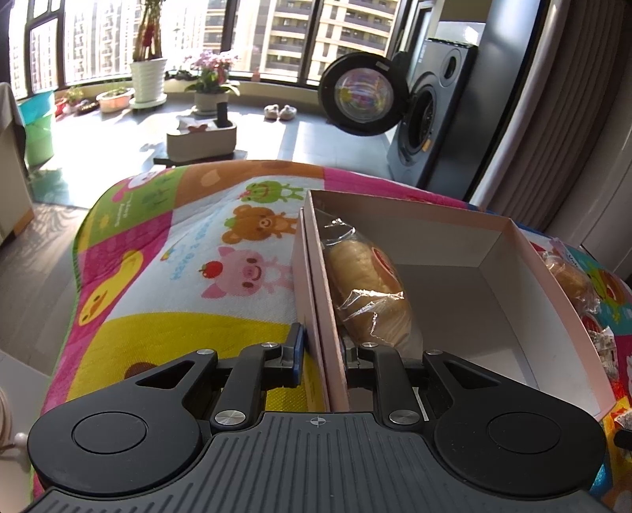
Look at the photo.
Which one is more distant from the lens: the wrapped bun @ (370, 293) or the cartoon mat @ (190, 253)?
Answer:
The cartoon mat
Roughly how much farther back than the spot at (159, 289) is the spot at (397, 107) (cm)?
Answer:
120.2cm
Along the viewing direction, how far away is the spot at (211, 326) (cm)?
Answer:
17.8cm
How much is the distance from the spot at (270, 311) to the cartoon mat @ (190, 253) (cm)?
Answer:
9.7cm
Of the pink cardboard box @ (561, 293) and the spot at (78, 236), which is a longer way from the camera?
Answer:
The spot at (78, 236)
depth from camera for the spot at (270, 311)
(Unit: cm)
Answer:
19.2cm
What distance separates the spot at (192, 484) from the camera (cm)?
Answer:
3.7cm
